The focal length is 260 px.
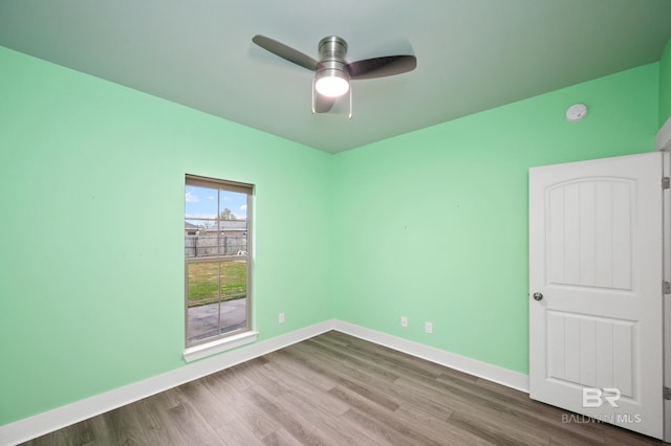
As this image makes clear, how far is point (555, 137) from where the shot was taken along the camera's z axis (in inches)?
92.1

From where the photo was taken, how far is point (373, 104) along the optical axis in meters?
2.55

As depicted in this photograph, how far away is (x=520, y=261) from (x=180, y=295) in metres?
3.29

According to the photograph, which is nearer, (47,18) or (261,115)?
(47,18)

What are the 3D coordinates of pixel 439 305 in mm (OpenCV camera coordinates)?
(1187, 936, 2994)

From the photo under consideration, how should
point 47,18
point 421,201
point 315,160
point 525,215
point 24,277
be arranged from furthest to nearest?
1. point 315,160
2. point 421,201
3. point 525,215
4. point 24,277
5. point 47,18

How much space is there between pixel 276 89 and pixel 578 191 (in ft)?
8.73

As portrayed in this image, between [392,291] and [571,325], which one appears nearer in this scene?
[571,325]

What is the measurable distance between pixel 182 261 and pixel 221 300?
2.14 feet

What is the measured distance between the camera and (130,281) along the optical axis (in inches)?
90.7

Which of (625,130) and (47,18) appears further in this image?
(625,130)

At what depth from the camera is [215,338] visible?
2896 mm

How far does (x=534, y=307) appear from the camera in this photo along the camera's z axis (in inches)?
91.8

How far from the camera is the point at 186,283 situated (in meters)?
2.70

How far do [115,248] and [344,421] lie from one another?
2.36 m

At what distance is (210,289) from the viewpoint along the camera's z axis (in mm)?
2893

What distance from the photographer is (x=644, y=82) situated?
199cm

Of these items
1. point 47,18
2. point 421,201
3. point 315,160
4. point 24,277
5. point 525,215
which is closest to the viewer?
point 47,18

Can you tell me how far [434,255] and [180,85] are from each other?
303cm

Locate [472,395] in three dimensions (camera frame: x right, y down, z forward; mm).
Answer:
(1234, 1555, 2373)

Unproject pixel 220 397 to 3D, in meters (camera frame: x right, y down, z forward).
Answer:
(-1.02, 1.55, 2.34)

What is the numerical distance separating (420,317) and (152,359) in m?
2.79

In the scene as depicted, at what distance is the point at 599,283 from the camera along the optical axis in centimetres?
206
